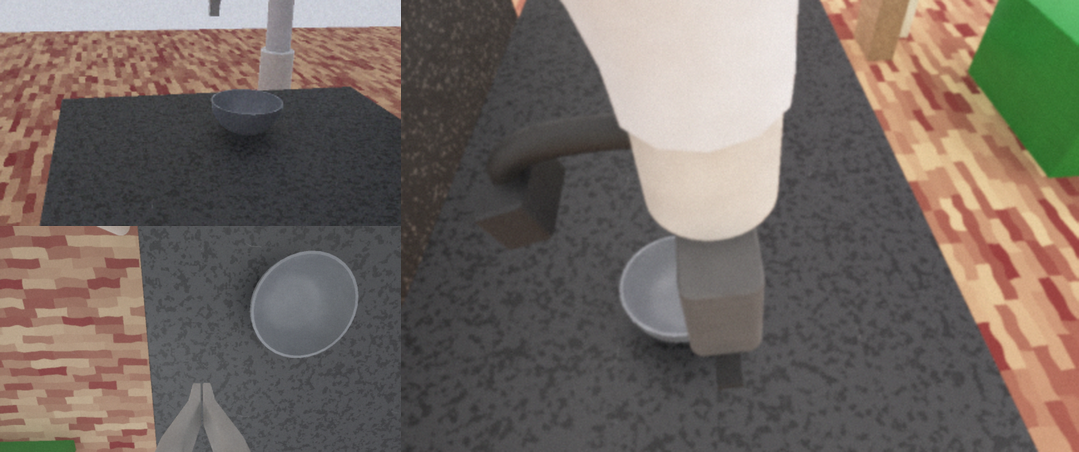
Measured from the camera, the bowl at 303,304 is 11.9 inches away.
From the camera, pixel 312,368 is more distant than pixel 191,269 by 1.9 inches.
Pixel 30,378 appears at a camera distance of 47.2 inches.
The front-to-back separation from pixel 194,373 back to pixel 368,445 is 2.0 inches.
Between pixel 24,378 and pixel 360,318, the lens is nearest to pixel 360,318.
